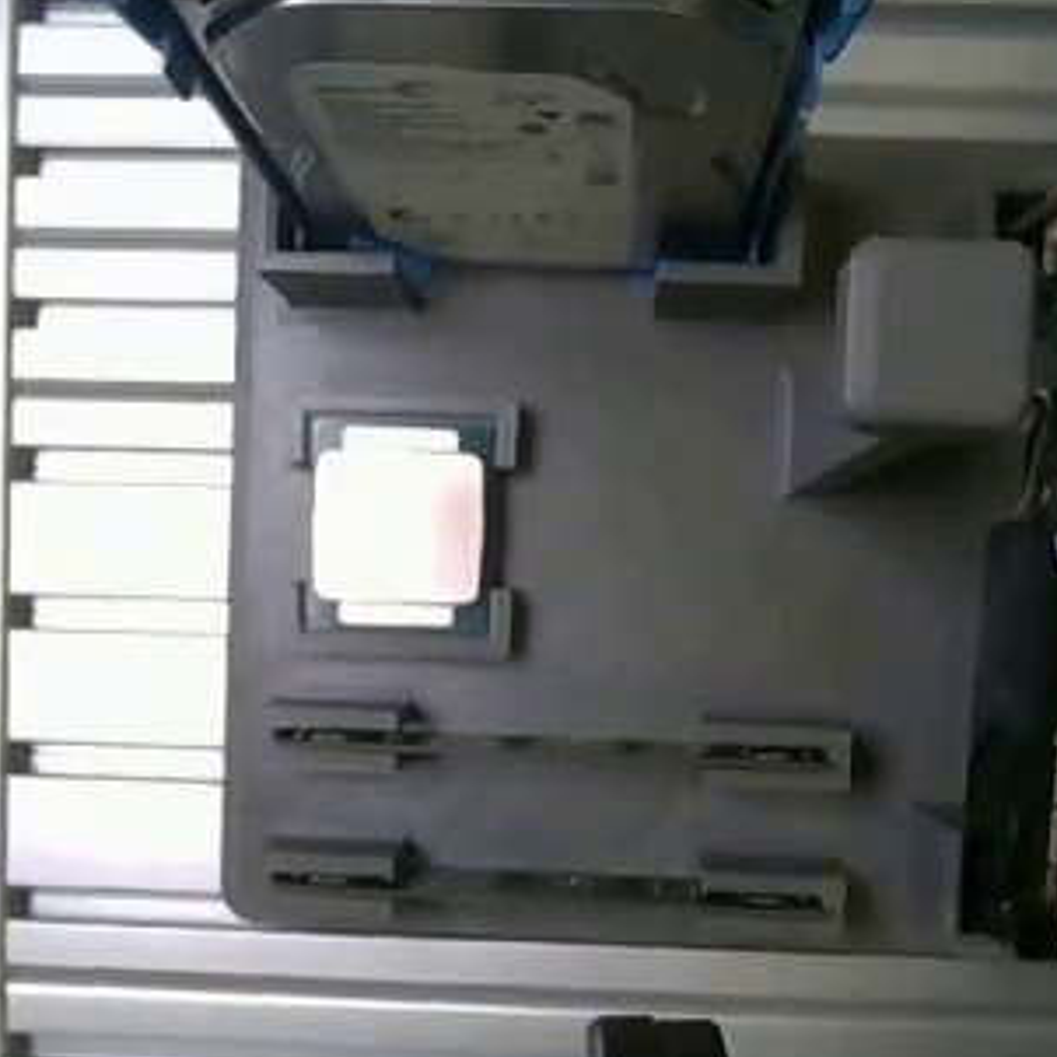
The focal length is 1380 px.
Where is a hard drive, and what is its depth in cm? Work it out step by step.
Location: (491, 120)
Edge pixels: (150, 44), (822, 64)
Apparent size = √((822 - 150)² + (64 - 44)²) = 672 px
Physical size ≈ 11.1 cm
Depth = focal length · physical size / apparent size = 1380 · 11.1 / 672 = 22.8 cm
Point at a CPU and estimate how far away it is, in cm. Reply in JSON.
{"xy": [397, 519], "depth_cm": 34.1}
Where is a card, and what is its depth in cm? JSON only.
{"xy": [1041, 729], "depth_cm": 28.2}
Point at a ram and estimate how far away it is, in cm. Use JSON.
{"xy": [565, 883], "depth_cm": 35.8}
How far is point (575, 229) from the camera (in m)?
0.313
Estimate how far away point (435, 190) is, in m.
0.289
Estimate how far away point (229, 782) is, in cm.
36.3
